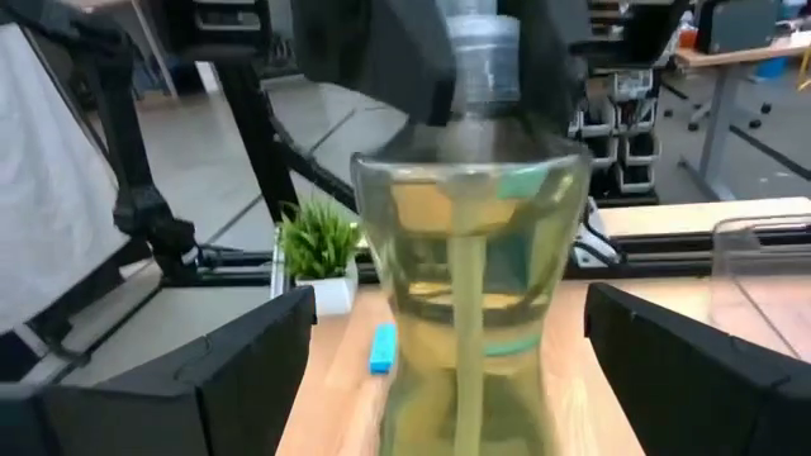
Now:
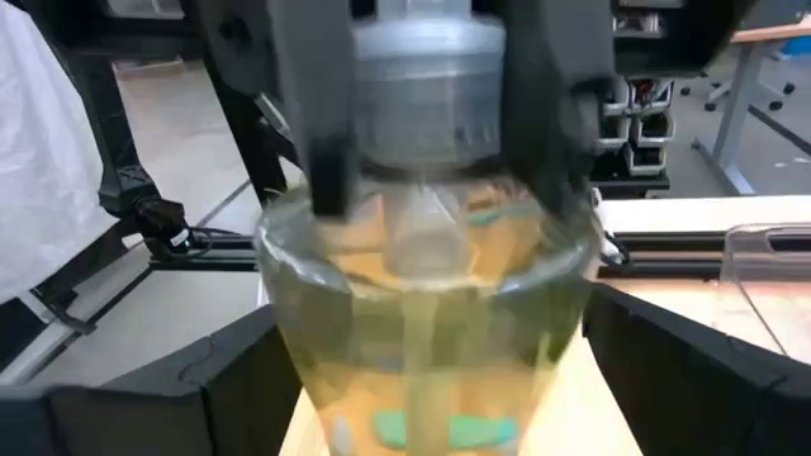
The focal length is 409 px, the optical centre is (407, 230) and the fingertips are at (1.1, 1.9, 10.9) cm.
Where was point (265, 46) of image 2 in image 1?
[343, 45]
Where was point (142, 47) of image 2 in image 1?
[225, 55]
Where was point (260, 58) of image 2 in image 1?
[334, 59]
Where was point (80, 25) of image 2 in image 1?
[185, 34]
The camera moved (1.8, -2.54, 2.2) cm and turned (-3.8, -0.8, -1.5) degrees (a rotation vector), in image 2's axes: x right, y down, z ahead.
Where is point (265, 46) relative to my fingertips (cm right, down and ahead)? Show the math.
In image 1: (343, 45)
Lens distortion: small
Without the rotation = (343, 45) rotated by (3.8, 0.8, 1.5) degrees = (352, 10)
Disparity in x = 352 - 265 = 87 px
Pixels from centre = 352 - 407 = -55 px
Depth = (focal length * move right - pixels from centre * move ahead) / disparity = (409 * 1.8 - (-55) * 2.2) / 87 = (736.2 - (-121)) / 87 = 857.2 / 87 = 9.9 cm
Right of the camera = (x - centre x) * depth / focal length = (265 - 407) * 9.9 / 409 = -3.4 cm
Down from the camera = (y - centre y) * depth / focal length = (46 - 230) * 9.9 / 409 = -4.5 cm
Offset = (right, down, depth) - fingertips = (-3.4, -4.5, 9.9) - (1.1, 1.9, 10.9) = (-4.5, -6.4, -1.0) cm
Between the fingers? no
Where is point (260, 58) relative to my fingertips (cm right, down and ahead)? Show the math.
In image 1: (334, 59)
Lens distortion: small
Without the rotation = (334, 59) rotated by (3.8, 0.8, 1.5) degrees = (343, 25)
Disparity in x = 343 - 260 = 83 px
Pixels from centre = 343 - 407 = -64 px
Depth = (focal length * move right - pixels from centre * move ahead) / disparity = (409 * 1.8 - (-64) * 2.2) / 83 = (736.2 - (-140.8)) / 83 = 877 / 83 = 10.6 cm
Right of the camera = (x - centre x) * depth / focal length = (260 - 407) * 10.6 / 409 = -3.8 cm
Down from the camera = (y - centre y) * depth / focal length = (58 - 230) * 10.6 / 409 = -4.5 cm
Offset = (right, down, depth) - fingertips = (-3.8, -4.5, 10.6) - (1.1, 1.9, 10.9) = (-4.9, -6.4, -0.3) cm
Between the fingers? no
